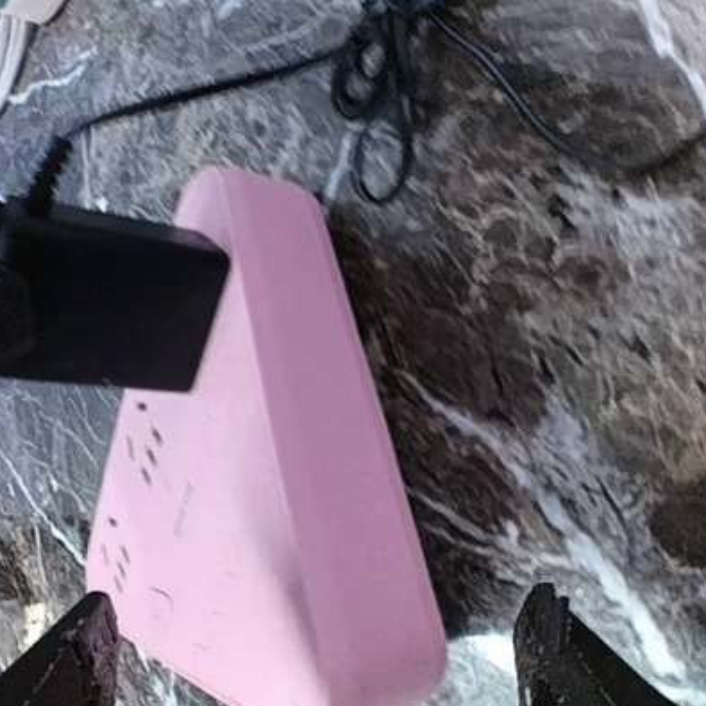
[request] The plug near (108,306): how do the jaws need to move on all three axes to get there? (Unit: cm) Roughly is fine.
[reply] 4cm left / 4cm up / 5cm forward
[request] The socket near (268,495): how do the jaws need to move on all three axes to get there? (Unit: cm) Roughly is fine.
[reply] 1cm left / 1cm up / 2cm forward
